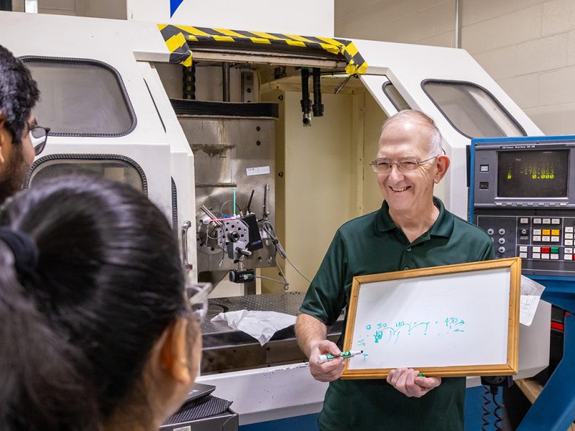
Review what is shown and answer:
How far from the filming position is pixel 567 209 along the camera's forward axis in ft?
5.38

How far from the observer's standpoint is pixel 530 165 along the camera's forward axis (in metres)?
1.68

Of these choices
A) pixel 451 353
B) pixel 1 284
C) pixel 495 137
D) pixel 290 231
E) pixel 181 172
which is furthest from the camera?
pixel 290 231

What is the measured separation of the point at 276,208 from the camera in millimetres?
2810

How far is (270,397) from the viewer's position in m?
1.65

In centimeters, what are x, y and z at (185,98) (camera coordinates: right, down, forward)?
(-37, -42, 221)

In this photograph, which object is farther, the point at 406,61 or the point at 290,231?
the point at 290,231

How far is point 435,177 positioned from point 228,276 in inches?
41.0

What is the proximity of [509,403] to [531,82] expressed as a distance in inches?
58.8

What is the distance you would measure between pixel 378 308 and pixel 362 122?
158 centimetres

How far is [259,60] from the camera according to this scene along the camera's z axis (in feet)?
6.14

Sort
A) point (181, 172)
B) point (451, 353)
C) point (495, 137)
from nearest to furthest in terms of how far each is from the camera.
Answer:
point (451, 353) < point (181, 172) < point (495, 137)

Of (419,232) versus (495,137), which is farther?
(495,137)

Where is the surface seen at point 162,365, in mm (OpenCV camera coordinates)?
(-131, 158, 643)

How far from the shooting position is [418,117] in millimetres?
1518

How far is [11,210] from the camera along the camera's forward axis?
2.01 ft

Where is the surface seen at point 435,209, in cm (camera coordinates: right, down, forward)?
(38, -2, 156)

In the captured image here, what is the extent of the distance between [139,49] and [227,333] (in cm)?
85

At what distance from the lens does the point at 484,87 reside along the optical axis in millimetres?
2175

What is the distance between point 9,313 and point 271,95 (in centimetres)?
230

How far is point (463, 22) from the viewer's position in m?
3.10

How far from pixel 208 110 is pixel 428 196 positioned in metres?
1.02

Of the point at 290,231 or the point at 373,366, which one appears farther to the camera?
the point at 290,231
